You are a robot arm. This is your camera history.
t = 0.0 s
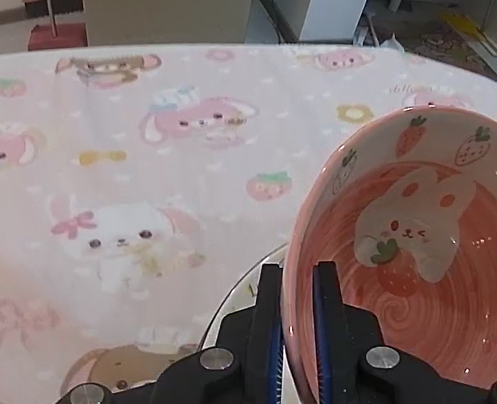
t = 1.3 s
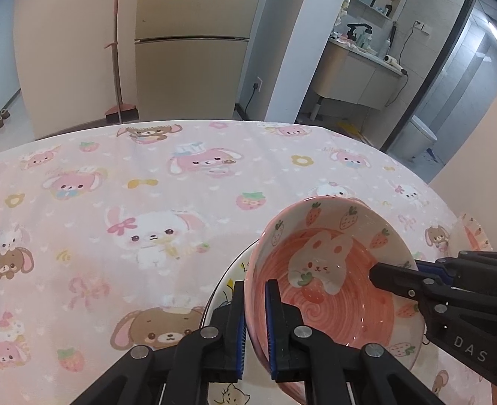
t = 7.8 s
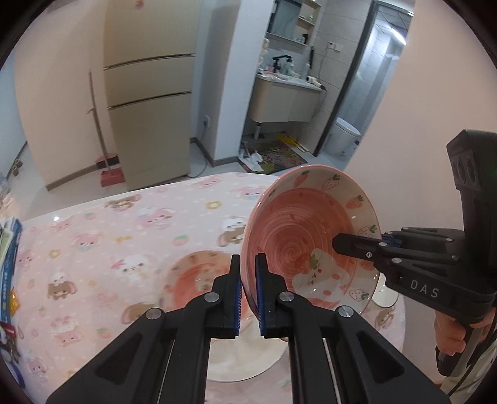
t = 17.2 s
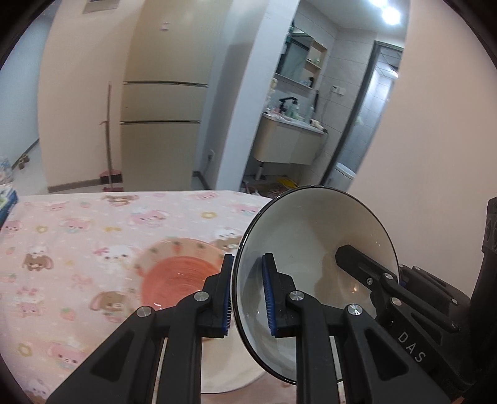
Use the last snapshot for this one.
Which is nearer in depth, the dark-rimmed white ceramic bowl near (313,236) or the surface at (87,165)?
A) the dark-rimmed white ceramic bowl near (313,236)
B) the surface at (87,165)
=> A) the dark-rimmed white ceramic bowl near (313,236)
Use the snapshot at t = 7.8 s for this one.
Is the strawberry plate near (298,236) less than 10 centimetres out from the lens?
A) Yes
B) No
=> B) No
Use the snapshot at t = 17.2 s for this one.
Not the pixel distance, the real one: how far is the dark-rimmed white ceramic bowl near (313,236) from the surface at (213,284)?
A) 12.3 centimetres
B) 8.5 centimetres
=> B) 8.5 centimetres
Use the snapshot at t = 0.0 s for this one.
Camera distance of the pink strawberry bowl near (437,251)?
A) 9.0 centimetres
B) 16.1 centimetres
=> B) 16.1 centimetres
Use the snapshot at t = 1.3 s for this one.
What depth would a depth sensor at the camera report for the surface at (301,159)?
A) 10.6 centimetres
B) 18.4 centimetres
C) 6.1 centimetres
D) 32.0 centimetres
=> D) 32.0 centimetres
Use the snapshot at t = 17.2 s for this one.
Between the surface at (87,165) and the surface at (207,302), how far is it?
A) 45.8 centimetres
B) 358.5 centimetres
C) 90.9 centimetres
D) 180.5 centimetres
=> D) 180.5 centimetres
